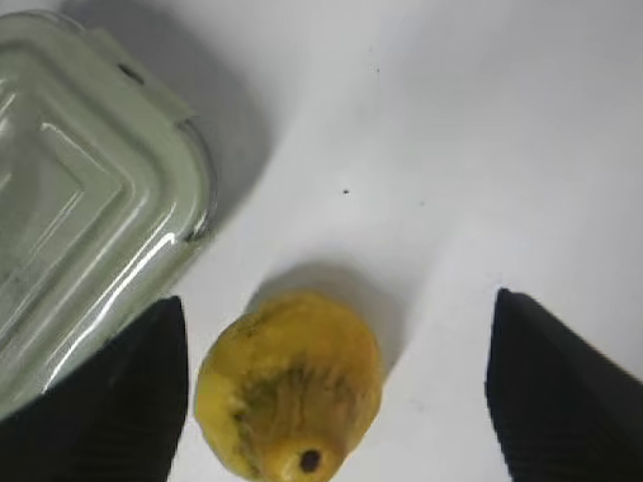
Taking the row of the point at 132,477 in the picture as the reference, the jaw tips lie above it.
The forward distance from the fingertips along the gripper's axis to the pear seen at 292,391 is 2.4 in.
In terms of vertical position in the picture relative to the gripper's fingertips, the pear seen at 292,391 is further down.
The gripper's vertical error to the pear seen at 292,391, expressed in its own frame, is 2.6 in down.
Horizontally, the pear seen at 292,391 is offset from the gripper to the left.
